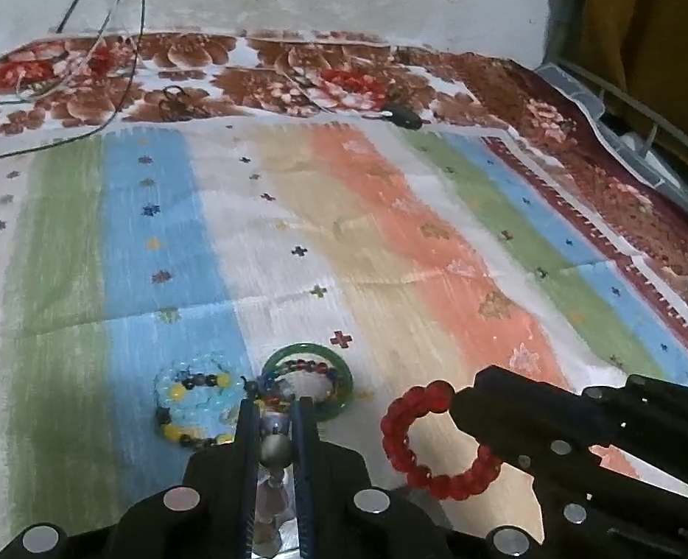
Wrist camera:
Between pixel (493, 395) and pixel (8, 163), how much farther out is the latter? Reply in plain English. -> Something like 339 mm.
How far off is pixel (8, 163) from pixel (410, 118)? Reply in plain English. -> About 715 mm, straight-line.
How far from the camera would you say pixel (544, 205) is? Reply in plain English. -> Pixel (544, 205) sits about 747 mm away.
